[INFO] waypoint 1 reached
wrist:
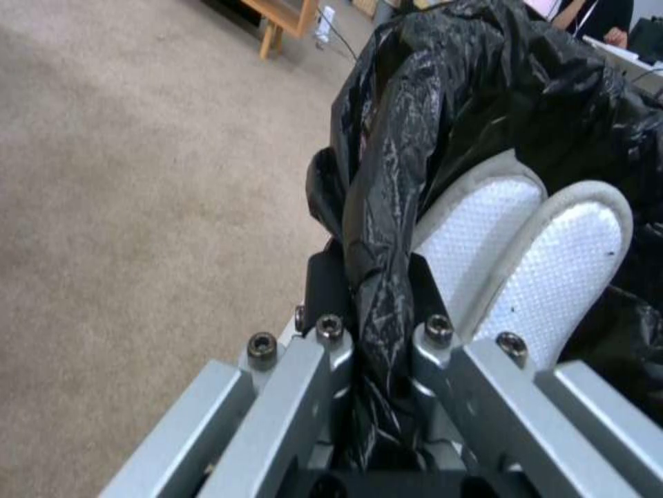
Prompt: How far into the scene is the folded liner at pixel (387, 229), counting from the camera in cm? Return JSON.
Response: {"estimate_cm": 10.6}

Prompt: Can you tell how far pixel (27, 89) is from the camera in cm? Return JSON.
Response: {"estimate_cm": 80.3}

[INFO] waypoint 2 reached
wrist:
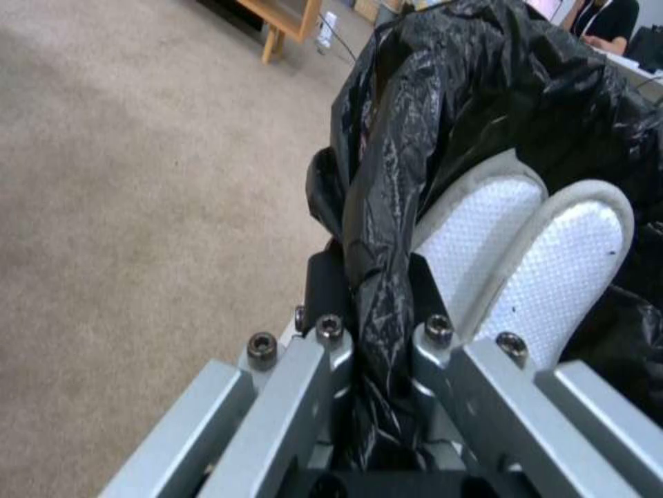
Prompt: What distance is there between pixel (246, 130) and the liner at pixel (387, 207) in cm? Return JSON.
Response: {"estimate_cm": 113.9}

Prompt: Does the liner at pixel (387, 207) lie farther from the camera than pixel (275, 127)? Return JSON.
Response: {"estimate": false}

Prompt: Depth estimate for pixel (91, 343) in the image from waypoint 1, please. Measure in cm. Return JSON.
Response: {"estimate_cm": 53.6}

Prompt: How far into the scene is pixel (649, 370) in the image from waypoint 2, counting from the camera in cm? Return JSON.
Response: {"estimate_cm": 18.8}

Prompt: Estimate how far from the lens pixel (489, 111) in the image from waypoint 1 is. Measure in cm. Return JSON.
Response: {"estimate_cm": 16.9}

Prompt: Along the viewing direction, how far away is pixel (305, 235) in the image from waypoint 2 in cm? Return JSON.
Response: {"estimate_cm": 96.0}

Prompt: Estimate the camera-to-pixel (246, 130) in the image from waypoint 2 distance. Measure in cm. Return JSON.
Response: {"estimate_cm": 116.1}

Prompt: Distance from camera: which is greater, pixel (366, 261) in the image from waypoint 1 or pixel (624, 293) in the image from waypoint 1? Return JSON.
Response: {"estimate": "pixel (624, 293) in the image from waypoint 1"}

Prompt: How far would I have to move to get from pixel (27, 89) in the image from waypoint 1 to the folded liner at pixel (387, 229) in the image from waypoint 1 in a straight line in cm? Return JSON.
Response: {"estimate_cm": 105.9}

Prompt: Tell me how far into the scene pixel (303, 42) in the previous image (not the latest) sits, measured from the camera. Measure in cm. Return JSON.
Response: {"estimate_cm": 209.3}

